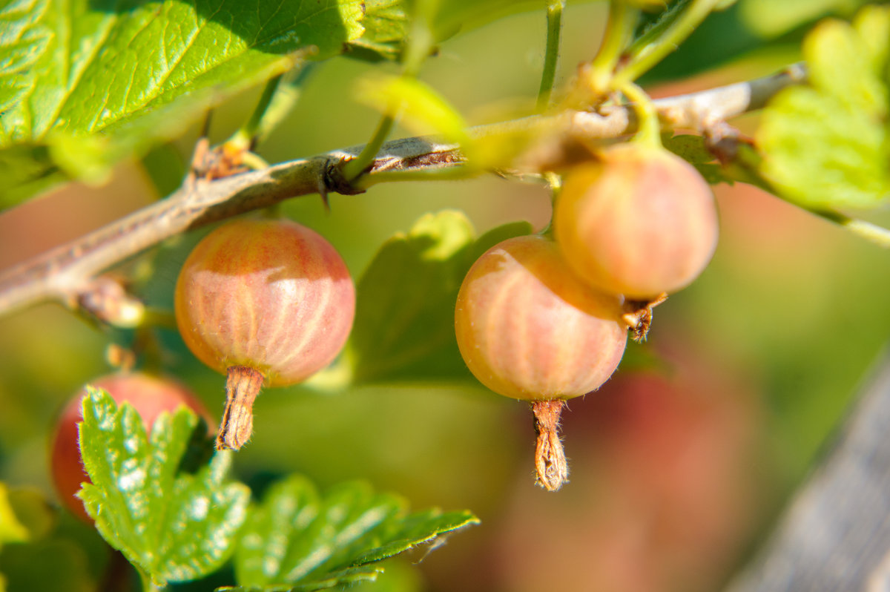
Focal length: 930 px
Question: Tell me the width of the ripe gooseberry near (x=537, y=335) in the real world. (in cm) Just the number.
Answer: 1.3

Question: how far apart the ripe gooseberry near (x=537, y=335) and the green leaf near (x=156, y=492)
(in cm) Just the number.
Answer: 4.3

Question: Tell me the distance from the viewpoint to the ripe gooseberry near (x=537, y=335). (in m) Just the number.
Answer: 0.075

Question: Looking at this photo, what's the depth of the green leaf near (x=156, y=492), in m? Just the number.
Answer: 0.092

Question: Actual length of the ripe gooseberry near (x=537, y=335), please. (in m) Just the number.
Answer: 0.020

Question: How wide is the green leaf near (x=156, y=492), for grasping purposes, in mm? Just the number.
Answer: 15

